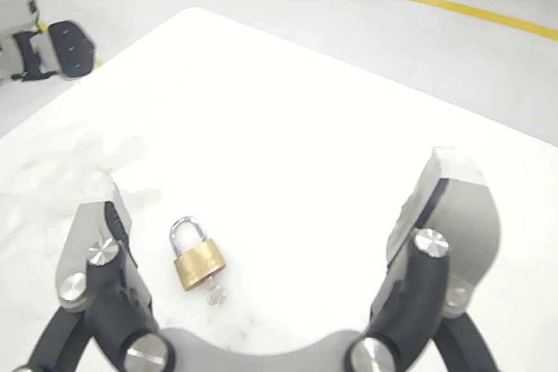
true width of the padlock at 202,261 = 4.1 centimeters
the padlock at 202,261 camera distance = 30.6 centimeters
